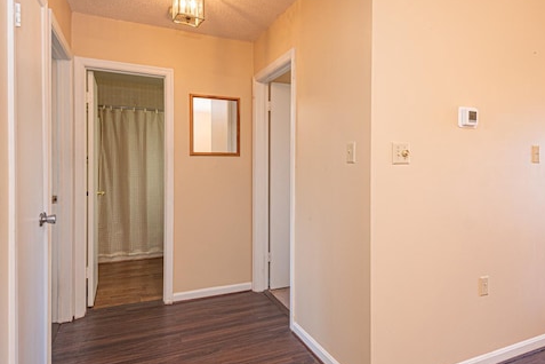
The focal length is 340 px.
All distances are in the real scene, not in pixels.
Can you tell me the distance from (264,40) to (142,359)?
258 cm

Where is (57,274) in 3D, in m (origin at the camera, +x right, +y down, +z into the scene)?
(-1.62, 0.69, 2.66)

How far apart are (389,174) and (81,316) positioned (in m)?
2.59

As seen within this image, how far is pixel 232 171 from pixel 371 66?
1.88m

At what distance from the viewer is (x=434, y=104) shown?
1.81 metres

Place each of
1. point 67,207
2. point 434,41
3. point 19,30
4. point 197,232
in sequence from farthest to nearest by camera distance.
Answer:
point 197,232, point 67,207, point 434,41, point 19,30

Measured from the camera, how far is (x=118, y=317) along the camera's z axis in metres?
2.77

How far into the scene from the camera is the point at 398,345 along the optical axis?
1.78m

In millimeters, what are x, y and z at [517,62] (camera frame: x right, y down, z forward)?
(1540, -751, 2059)

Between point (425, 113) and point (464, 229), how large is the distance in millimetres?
716

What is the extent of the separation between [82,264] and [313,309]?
188 centimetres

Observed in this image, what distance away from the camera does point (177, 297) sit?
10.1 ft

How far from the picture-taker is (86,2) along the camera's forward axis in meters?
2.49

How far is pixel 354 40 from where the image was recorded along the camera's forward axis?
1775 millimetres

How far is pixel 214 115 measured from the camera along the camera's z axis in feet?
10.4

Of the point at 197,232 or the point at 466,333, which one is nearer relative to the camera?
the point at 466,333

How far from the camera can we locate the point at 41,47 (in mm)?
1757

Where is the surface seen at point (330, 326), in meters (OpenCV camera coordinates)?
(0.35, 0.87, 2.05)

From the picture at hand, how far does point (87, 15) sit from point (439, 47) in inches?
101

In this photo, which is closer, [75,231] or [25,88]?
[25,88]

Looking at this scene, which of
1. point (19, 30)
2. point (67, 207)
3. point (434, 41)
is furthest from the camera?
point (67, 207)

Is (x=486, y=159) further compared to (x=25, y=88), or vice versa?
(x=486, y=159)

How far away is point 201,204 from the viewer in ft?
10.3
